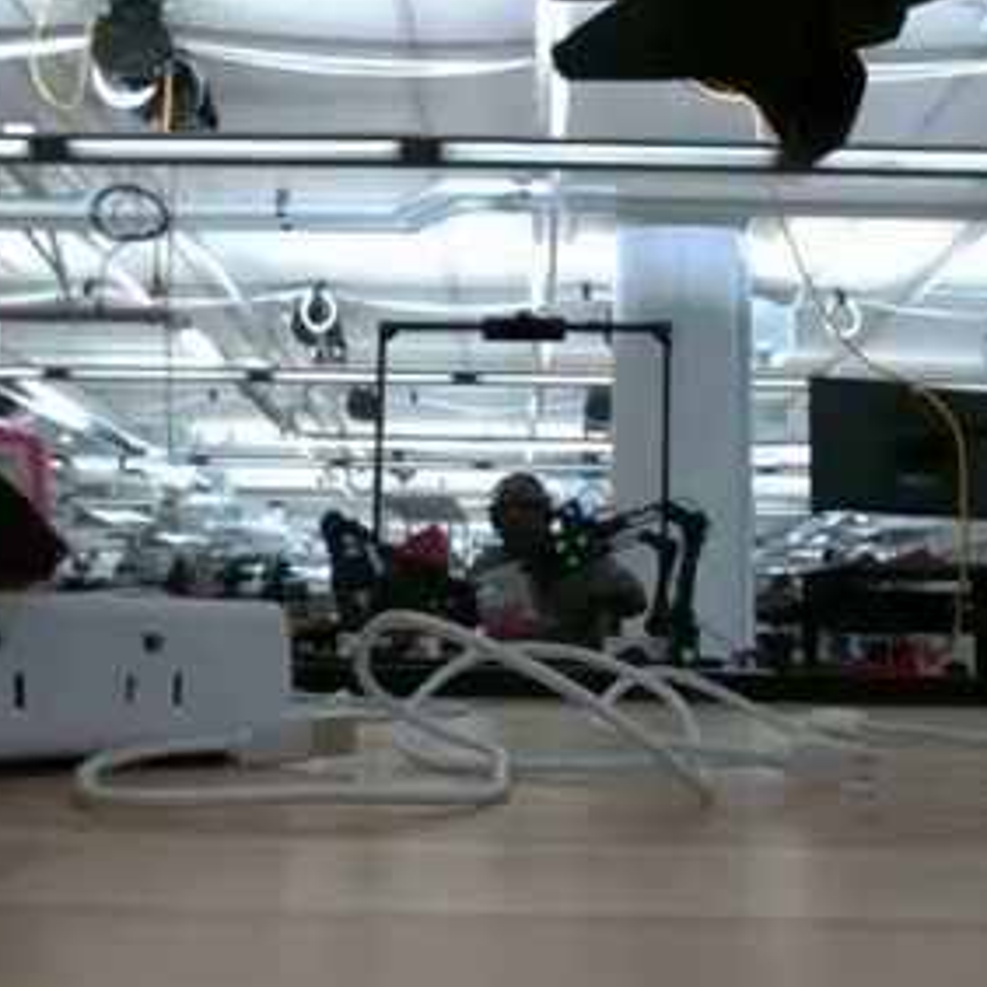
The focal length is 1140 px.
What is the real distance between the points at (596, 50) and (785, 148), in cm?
8.6
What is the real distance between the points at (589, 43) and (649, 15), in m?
0.022
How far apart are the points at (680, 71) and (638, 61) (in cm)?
1.4
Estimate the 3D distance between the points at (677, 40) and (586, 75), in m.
0.031
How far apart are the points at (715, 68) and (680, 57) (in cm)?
1.2
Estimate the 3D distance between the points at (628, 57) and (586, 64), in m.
0.014
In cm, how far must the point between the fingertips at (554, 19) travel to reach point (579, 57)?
2.1
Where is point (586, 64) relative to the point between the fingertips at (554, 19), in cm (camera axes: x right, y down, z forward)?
1.1, 0.7, 1.8
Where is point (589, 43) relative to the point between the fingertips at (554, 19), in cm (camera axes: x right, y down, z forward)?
1.2, -0.1, 1.9
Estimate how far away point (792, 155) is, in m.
0.421
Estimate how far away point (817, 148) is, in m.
0.421
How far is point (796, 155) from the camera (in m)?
0.422
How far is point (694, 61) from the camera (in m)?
0.370
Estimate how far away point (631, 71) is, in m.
0.369
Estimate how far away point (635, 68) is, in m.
0.369
